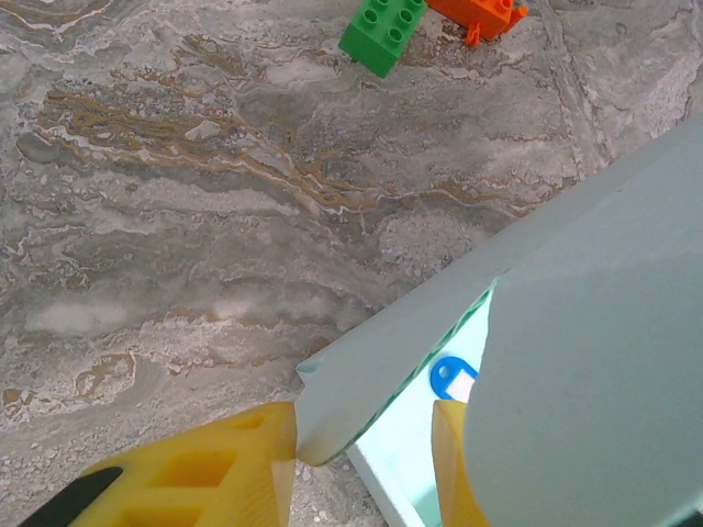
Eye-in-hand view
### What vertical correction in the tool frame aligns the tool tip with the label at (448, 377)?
73 millimetres down.

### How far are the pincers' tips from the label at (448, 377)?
134 millimetres.

